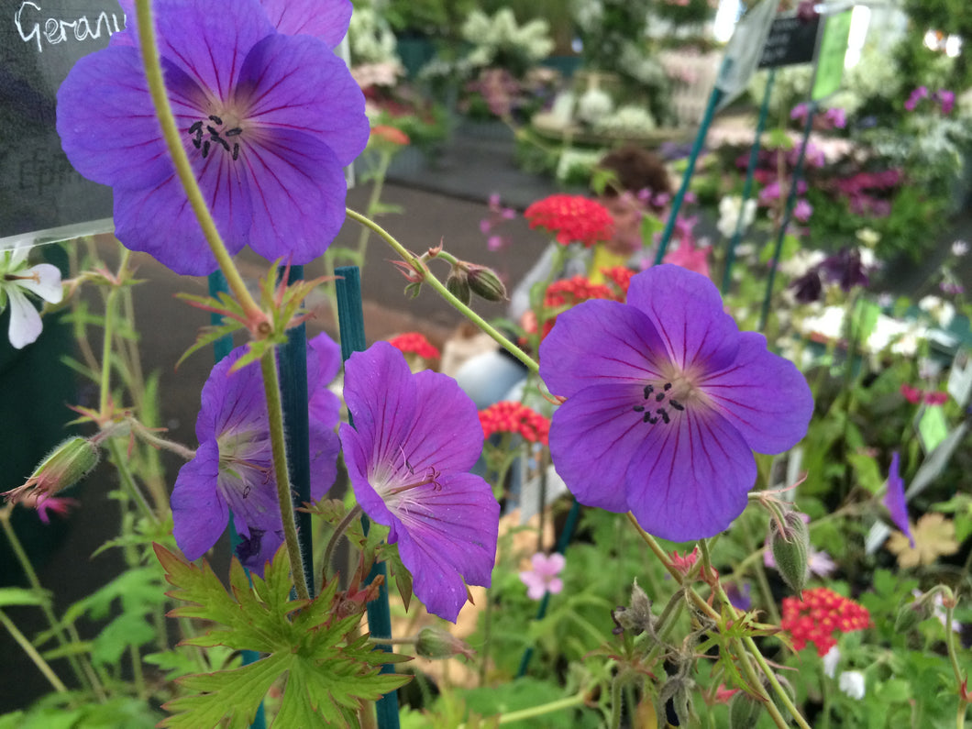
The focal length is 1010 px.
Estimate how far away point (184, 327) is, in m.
0.247
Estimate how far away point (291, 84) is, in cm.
16.3
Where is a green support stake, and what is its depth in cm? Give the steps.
Pixel: (296, 425)
Edge pixels: (291, 269), (311, 595)
Span in pixels = √((311 − 291)² + (595 − 269)²) = 327 px
Real span ≈ 6.1 cm
Distance from the camera = focal length × real span / span in pixels = 1010 × 6.1 / 327 = 18.8 cm
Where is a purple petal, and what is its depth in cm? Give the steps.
Pixel: (449, 541)
Edge pixels: (436, 613), (465, 473)
Span in pixels = √((465 − 436)² + (613 − 473)²) = 143 px
Real span ≈ 2.6 cm
Distance from the camera = focal length × real span / span in pixels = 1010 × 2.6 / 143 = 18.4 cm
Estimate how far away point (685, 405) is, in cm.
19.6
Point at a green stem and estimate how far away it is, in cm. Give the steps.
Pixel: (282, 469)
Edge pixels: (268, 349), (301, 598)
Span in pixels = √((301 − 268)² + (598 − 349)²) = 251 px
Real span ≈ 4.0 cm
Distance from the camera = focal length × real span / span in pixels = 1010 × 4.0 / 251 = 16.1 cm
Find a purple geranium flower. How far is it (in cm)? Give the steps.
Pixel: (421, 472)
Edge pixels: (376, 342), (464, 602)
Span in pixels = √((464 − 376)² + (602 − 342)²) = 274 px
Real span ≈ 5.1 cm
Distance from the camera = focal length × real span / span in pixels = 1010 × 5.1 / 274 = 18.8 cm
